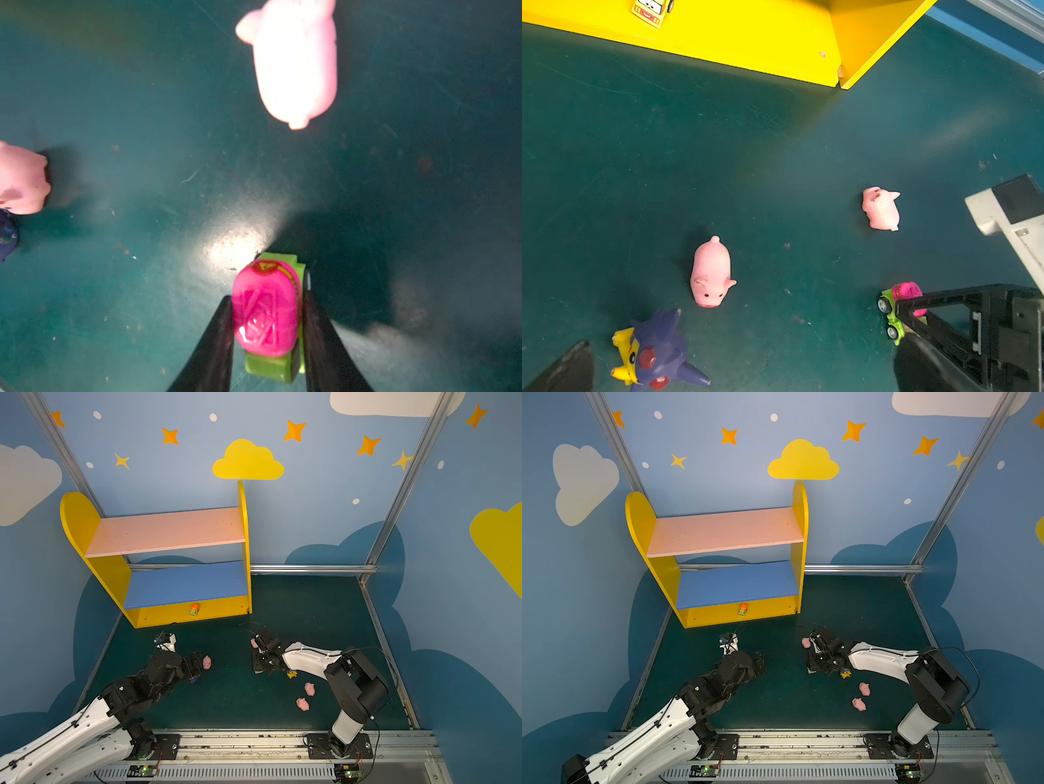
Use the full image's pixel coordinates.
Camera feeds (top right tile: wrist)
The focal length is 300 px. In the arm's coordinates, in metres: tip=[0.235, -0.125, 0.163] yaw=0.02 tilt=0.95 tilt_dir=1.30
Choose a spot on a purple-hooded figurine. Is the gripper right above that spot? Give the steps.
Purple-hooded figurine: pixel (656, 356)
Spot straight below the gripper: (677, 342)
Offset right in the image ≈ -0.012 m
Offset up in the image ≈ -0.007 m
Image right, in the arm's axes = (cos(yaw), sin(yaw)) = (cos(0.02), sin(0.02)) = (1.000, 0.020)
Image up, in the arm's axes = (-sin(yaw), cos(yaw)) = (-0.020, 1.000)
Move = offset right * image right + offset up * image up = -0.012 * (1.000, 0.020) + (-0.007) * (-0.020, 1.000) = (-0.012, -0.007) m
Target = tip + move = (0.235, -0.125) + (-0.012, -0.007) = (0.223, -0.132) m
Length of the move = sqrt((-0.012)^2 + (-0.007)^2) = 0.014 m
Lined up (within 0.02 m)? 0.014 < 0.02, so yes
